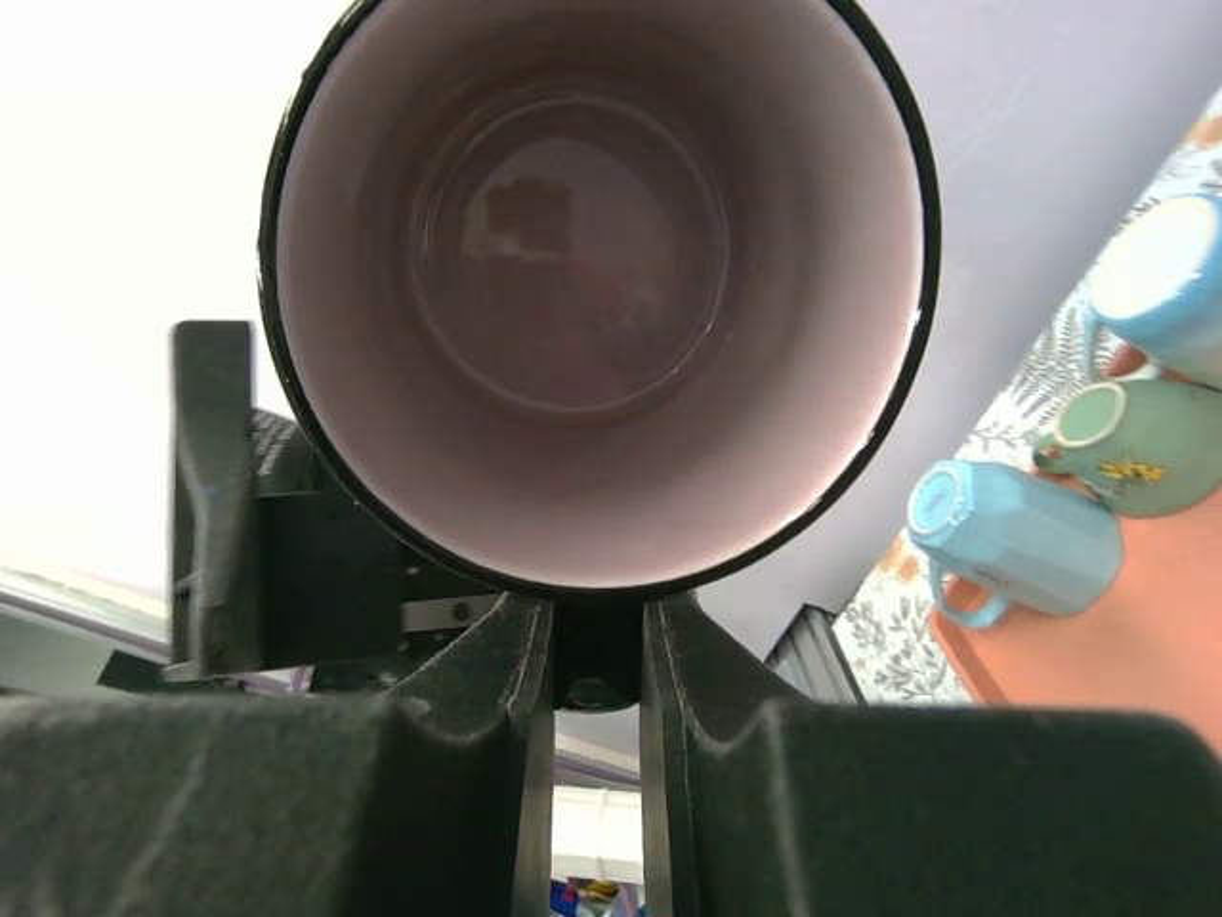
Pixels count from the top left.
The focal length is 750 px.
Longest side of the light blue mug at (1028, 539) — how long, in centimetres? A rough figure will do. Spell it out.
thirteen centimetres

